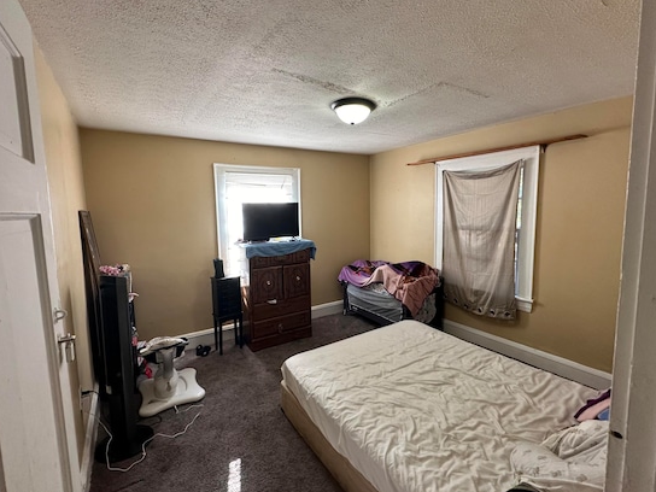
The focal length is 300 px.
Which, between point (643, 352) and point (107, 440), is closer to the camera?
point (643, 352)

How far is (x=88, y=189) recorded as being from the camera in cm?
282

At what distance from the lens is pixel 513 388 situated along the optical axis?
72.0 inches

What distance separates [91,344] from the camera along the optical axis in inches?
93.4

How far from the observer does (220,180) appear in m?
3.48

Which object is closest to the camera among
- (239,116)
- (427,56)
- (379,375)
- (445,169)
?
(427,56)

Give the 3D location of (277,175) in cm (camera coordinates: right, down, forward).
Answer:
(-65, -91, 388)

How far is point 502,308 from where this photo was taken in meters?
3.12

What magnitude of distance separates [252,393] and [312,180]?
2.70m

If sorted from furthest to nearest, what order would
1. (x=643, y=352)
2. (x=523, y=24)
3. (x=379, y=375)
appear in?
1. (x=379, y=375)
2. (x=523, y=24)
3. (x=643, y=352)

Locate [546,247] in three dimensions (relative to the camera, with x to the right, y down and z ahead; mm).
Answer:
(1980, 11, 2802)

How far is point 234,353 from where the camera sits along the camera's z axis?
10.8ft

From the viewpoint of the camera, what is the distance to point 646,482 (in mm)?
370

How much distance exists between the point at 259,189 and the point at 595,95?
324cm

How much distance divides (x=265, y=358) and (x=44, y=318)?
261 cm

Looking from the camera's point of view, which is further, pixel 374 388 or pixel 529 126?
pixel 529 126

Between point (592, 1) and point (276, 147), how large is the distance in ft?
10.3

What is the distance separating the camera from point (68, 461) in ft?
2.88

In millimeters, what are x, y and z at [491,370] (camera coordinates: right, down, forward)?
(1063, 811, 2027)

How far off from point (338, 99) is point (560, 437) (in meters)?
2.25

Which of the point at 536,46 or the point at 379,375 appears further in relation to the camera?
the point at 379,375

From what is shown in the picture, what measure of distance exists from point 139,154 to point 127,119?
1.74 feet

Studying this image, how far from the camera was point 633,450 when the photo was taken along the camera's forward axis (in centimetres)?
38
